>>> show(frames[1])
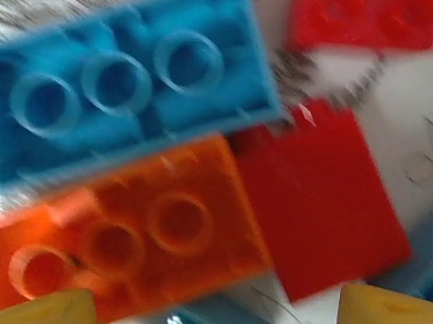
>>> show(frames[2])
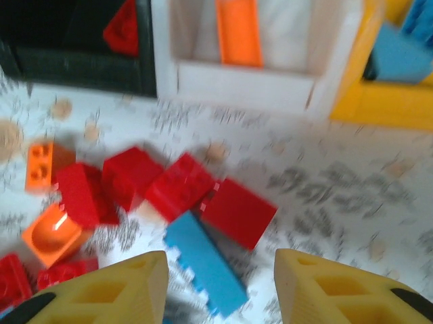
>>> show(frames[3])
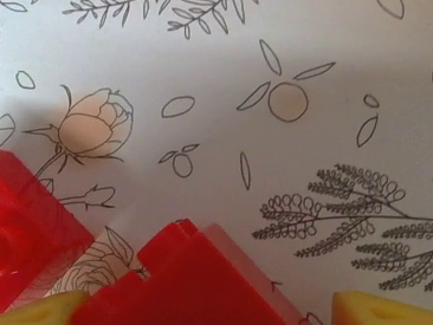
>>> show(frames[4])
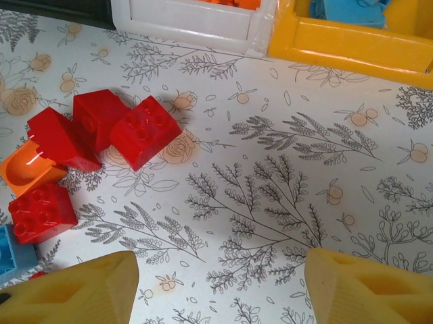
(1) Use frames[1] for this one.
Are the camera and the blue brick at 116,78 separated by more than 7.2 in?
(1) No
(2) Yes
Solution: 1
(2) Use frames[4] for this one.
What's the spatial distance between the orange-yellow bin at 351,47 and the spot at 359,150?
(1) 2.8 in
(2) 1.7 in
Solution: 1
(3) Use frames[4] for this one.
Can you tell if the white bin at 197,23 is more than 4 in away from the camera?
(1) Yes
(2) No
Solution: 1
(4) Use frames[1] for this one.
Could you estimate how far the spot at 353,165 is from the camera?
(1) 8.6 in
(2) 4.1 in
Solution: 2
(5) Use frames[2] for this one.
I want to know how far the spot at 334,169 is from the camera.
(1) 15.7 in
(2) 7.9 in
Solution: 2
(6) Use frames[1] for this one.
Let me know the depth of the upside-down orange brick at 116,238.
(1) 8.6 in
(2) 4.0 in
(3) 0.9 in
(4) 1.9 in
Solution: 2
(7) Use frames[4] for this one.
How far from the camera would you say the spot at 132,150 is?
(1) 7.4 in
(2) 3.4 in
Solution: 1
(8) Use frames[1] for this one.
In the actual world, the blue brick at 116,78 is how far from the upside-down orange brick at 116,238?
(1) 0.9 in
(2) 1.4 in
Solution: 2
